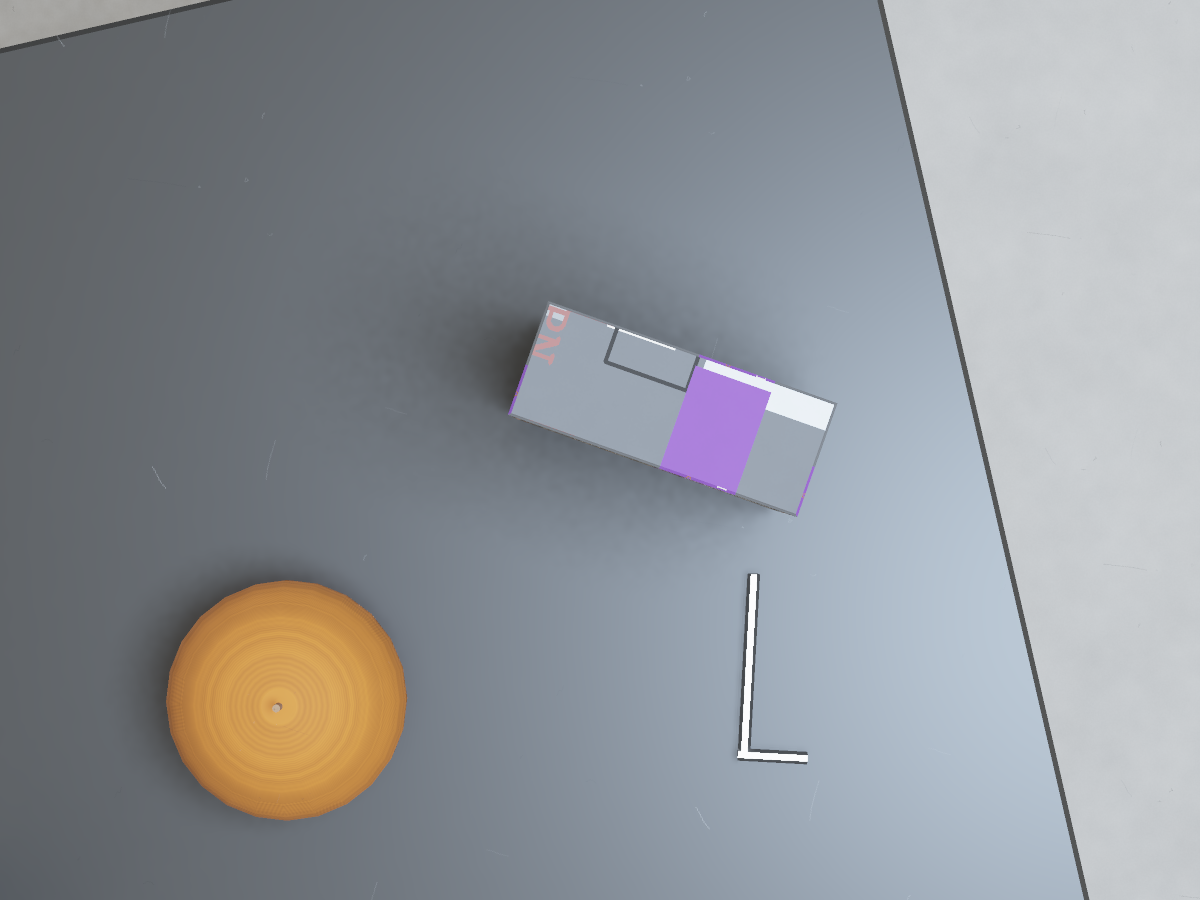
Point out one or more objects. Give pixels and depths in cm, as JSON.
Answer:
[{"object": "hex key", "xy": [749, 688], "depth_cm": 140.0}]

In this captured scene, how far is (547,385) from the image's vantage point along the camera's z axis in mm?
1237

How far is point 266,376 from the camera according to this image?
140.3 centimetres

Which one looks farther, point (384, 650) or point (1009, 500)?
point (1009, 500)

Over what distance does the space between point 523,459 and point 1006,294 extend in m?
0.752

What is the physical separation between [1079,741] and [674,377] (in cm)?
92.0

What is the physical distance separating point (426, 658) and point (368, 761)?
0.217 ft

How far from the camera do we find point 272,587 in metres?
1.356

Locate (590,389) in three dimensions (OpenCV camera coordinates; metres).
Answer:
(-0.003, -0.018, 1.237)

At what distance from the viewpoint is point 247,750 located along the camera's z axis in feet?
4.374

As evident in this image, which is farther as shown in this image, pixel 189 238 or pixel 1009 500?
pixel 1009 500

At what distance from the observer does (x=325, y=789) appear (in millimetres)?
1343

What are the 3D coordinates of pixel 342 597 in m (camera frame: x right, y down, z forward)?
(-0.084, 0.048, 1.360)

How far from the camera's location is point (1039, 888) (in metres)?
1.403

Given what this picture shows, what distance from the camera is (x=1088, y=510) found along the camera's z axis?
211.4 cm

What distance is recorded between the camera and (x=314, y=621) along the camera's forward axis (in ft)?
4.400

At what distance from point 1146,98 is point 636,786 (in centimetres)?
81.4
